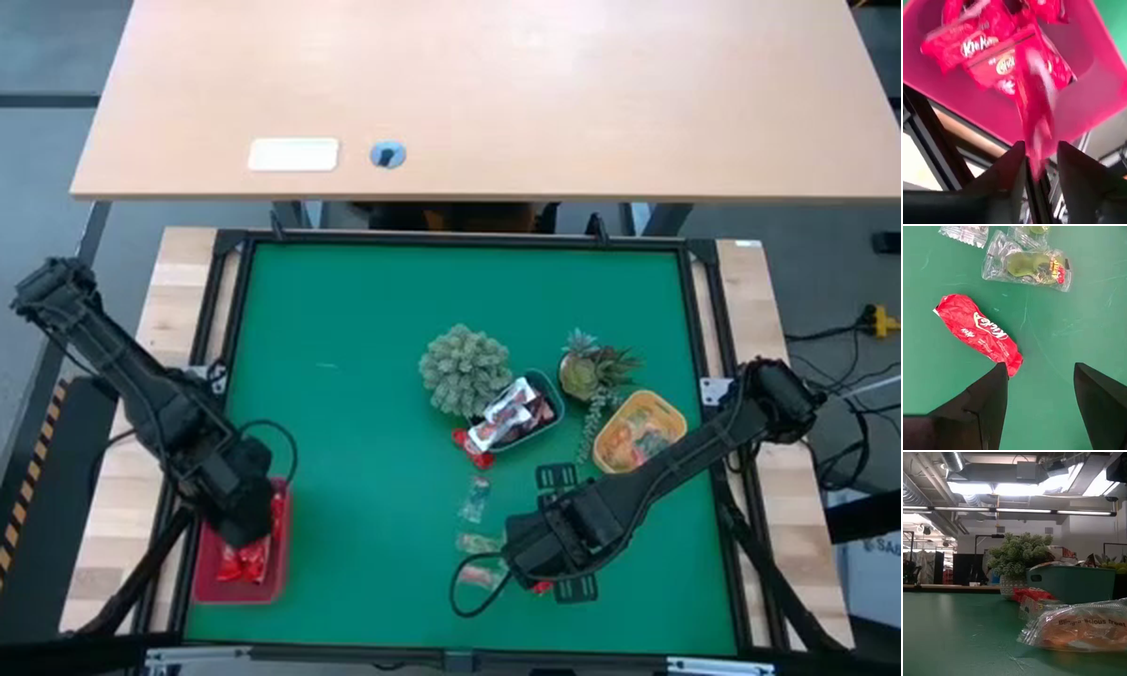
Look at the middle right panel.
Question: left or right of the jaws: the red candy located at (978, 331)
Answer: left

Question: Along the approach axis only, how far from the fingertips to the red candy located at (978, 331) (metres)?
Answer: approximately 0.063 m

